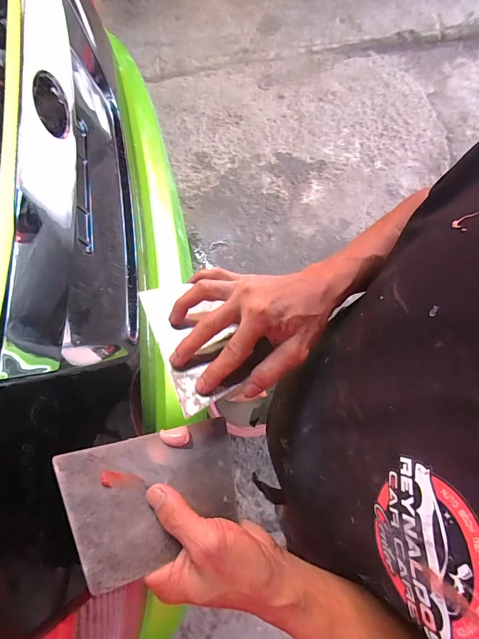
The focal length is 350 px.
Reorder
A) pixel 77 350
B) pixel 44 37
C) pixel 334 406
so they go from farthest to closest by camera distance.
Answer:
1. pixel 44 37
2. pixel 77 350
3. pixel 334 406

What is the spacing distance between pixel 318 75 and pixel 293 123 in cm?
40.4

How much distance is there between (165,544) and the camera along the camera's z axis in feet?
0.86

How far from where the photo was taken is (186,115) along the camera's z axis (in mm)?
1809

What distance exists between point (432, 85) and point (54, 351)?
2.41 metres

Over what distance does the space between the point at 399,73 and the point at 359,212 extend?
1021mm

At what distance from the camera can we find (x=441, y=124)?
181.6 cm

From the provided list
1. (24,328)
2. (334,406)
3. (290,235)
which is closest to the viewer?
(334,406)

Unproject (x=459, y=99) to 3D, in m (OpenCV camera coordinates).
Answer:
(1.184, -1.182, 1.875)

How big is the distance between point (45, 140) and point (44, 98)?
0.227ft

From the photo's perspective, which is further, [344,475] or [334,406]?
[334,406]

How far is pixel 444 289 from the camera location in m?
0.22

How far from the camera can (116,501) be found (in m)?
0.27

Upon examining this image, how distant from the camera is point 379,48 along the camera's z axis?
6.604ft

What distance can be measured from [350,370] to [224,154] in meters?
1.68

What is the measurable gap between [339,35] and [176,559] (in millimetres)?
2634

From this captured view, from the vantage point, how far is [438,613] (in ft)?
0.57

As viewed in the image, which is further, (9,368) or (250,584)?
(9,368)

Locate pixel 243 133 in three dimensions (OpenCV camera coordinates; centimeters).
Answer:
(2.1, -95.4, 178.2)

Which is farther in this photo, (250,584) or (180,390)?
(180,390)

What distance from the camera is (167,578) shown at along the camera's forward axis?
0.25m

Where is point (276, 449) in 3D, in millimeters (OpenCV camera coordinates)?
(41, 145, 388)

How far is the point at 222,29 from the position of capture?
201.3cm
